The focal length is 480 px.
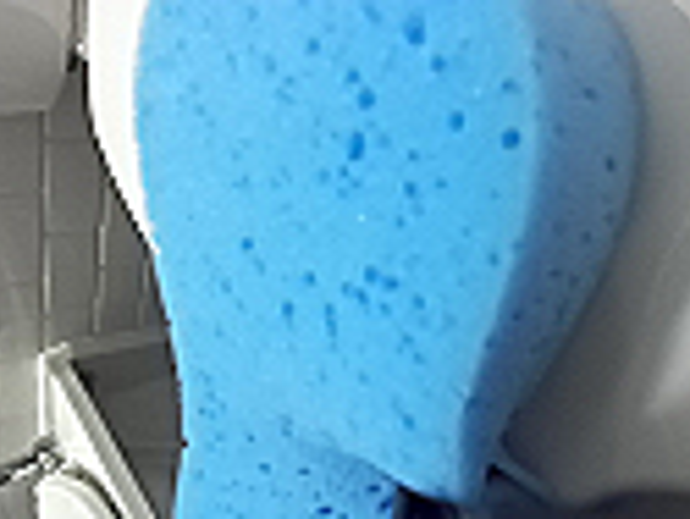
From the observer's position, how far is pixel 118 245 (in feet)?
2.720

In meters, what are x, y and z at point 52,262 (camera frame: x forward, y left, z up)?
(0.769, 0.461, -0.004)

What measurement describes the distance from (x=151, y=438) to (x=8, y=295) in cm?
38.7

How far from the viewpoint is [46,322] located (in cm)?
82.7

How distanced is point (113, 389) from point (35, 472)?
7.24 inches

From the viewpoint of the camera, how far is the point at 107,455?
0.746m

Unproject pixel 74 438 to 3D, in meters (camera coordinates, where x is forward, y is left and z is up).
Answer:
(0.807, 0.450, -0.299)

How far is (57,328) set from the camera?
851 mm

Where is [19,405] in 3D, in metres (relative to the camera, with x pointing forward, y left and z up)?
(0.893, 0.598, -0.269)

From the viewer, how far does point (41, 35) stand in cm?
42.7

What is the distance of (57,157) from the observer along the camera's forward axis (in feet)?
2.231

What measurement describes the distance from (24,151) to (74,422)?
43.5 centimetres

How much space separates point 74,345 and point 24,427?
0.208 meters

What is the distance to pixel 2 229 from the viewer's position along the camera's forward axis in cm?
68.9

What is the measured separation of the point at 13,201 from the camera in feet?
2.222

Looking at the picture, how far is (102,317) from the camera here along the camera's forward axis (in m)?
0.897
